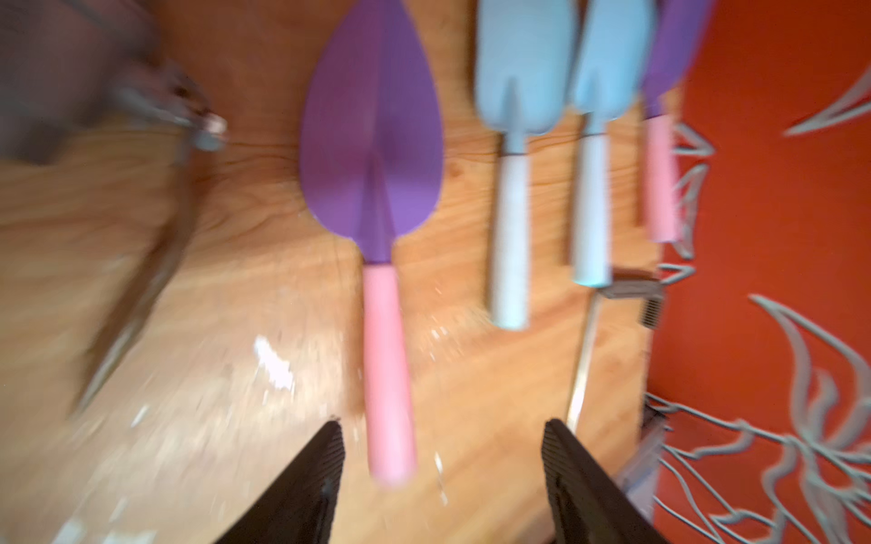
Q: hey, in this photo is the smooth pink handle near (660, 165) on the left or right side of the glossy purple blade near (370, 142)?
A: Right.
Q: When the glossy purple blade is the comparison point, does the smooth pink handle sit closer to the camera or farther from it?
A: Farther.
